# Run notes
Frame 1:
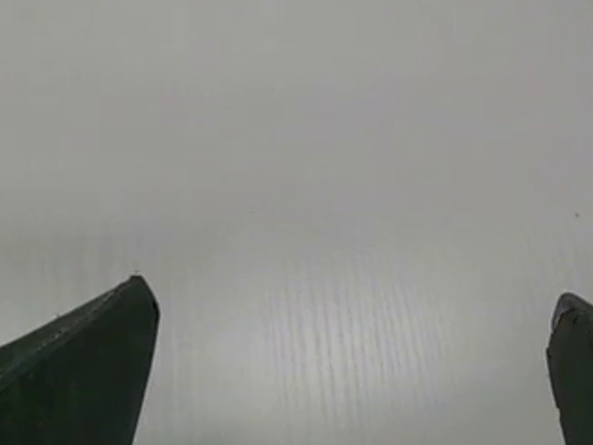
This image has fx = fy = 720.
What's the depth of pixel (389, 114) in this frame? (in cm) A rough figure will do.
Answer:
around 32 centimetres
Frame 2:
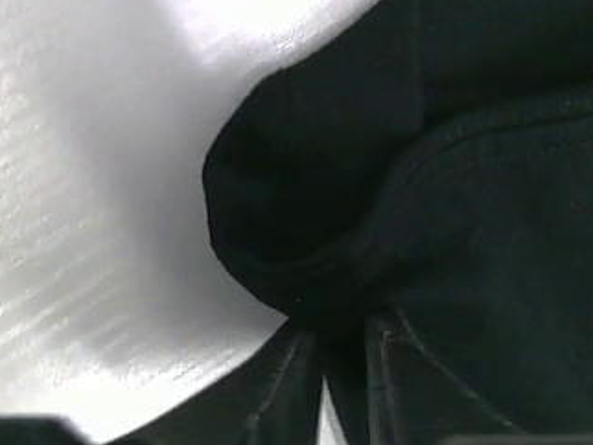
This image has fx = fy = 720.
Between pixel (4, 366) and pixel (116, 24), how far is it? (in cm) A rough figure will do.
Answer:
around 7 centimetres
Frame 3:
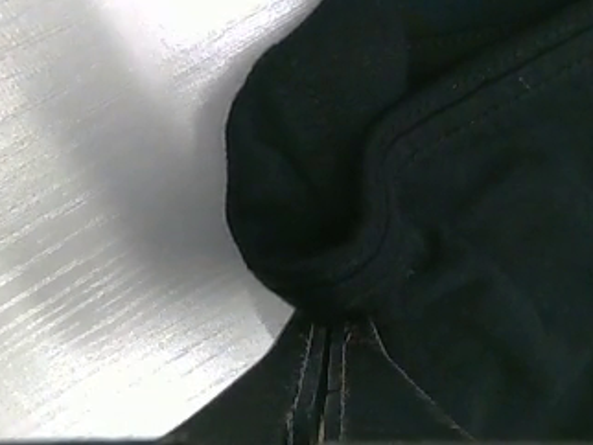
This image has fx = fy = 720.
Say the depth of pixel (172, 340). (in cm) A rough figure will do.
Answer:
around 16 centimetres
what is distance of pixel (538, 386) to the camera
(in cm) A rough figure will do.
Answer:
around 18 centimetres
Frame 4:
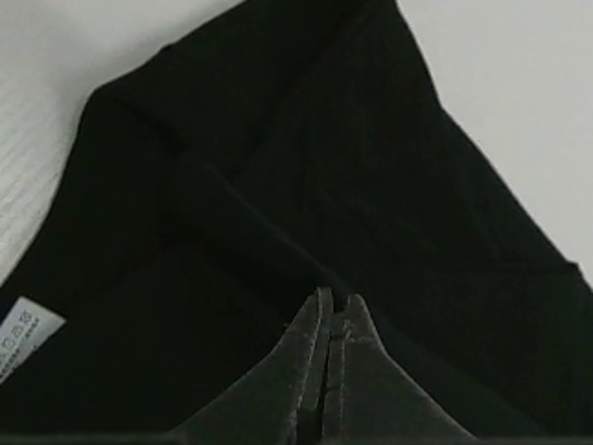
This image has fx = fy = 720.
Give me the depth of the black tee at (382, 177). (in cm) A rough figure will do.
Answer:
around 26 centimetres
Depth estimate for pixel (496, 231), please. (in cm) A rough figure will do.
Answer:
around 29 centimetres
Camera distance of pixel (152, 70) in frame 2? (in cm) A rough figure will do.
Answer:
around 13 centimetres
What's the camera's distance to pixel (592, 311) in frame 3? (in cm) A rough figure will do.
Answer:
around 18 centimetres
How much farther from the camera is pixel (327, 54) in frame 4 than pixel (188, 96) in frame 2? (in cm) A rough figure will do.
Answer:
12 centimetres
